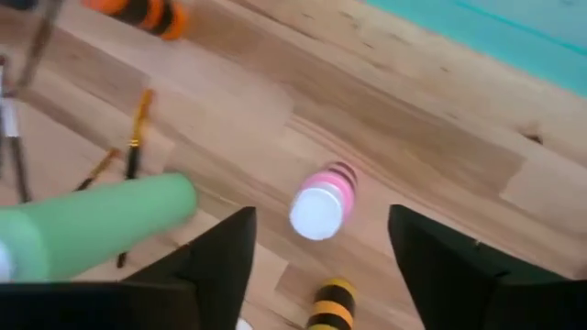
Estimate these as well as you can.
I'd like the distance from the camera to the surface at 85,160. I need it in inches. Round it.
12 in
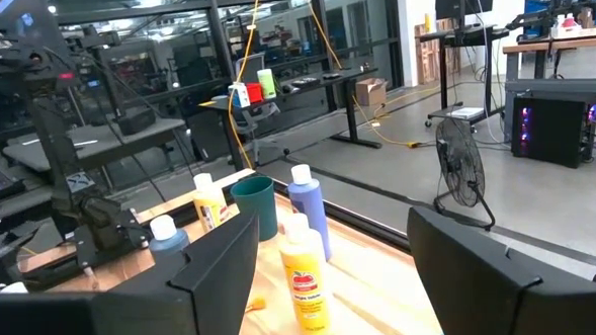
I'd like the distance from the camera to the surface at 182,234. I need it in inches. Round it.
17 in
